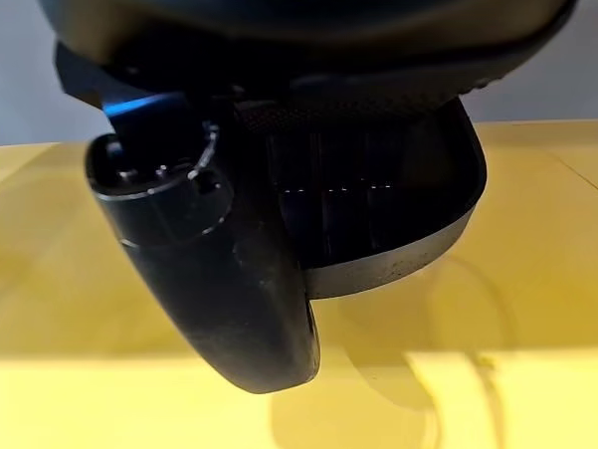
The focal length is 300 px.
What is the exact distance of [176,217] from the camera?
0.155 feet

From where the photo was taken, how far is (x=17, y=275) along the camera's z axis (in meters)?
0.247

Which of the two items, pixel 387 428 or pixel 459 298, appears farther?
pixel 459 298

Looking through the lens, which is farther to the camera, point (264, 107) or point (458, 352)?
point (458, 352)

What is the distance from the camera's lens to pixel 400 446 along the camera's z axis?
0.421 feet

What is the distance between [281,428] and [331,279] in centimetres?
10.2

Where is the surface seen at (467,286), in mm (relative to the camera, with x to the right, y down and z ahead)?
(115, 42, 197)

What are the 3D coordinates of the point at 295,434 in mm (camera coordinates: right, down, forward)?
(-2, 99, 136)

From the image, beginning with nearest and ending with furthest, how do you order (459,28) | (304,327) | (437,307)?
(459,28)
(304,327)
(437,307)

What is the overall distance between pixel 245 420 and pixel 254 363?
0.327 ft

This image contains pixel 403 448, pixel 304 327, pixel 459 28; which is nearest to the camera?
pixel 459 28

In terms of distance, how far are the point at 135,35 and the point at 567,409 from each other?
21.1 centimetres

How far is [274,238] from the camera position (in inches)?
2.38

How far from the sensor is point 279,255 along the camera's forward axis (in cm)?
6.2

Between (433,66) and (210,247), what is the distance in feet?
0.168

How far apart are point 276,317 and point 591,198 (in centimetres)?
34.5

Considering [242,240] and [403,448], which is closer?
[242,240]

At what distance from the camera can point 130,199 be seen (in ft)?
0.148

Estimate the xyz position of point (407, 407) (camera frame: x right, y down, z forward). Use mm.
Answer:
(54, 90, 140)

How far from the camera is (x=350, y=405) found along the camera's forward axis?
0.144 metres

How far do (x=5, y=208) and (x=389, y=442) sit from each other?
447 millimetres

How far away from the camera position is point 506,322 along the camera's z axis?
0.569 feet

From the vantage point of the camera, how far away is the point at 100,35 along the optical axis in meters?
0.050
